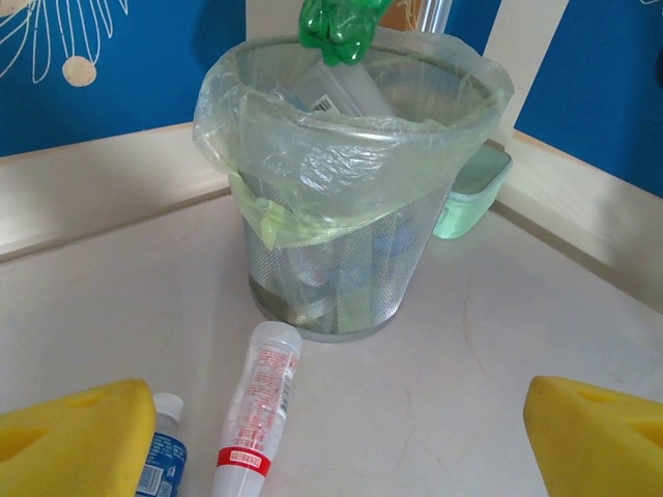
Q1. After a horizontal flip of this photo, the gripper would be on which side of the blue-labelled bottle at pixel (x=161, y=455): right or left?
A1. left

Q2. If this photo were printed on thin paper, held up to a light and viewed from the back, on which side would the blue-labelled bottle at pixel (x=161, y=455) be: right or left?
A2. right

